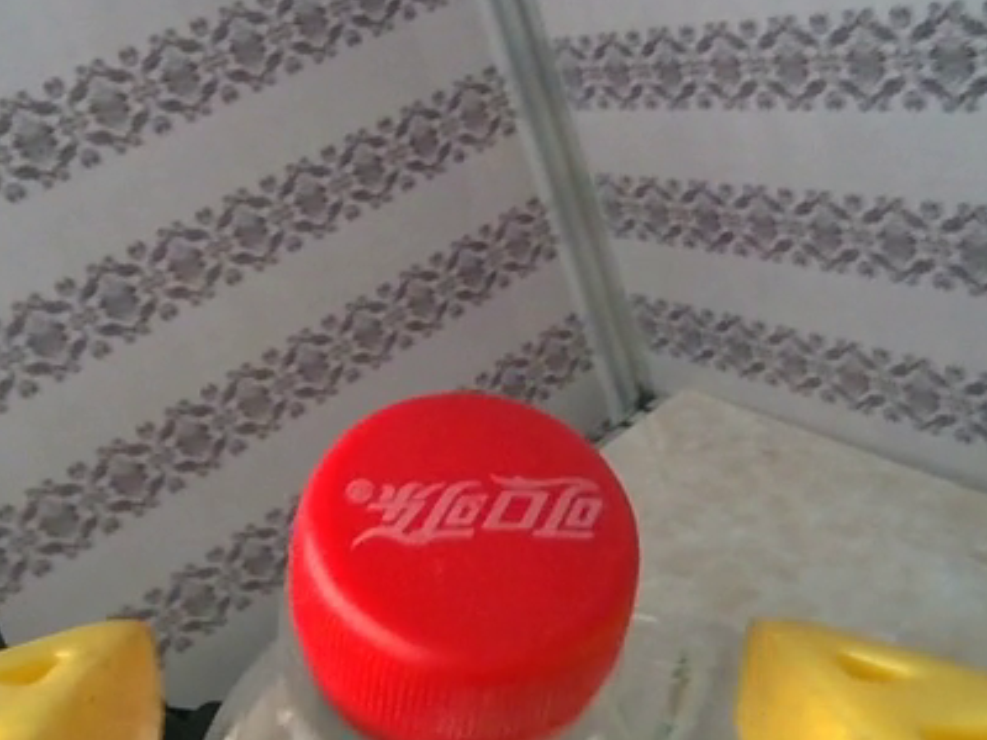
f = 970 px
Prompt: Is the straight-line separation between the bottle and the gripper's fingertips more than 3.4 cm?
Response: no

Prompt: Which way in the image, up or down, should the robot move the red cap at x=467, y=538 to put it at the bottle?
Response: down

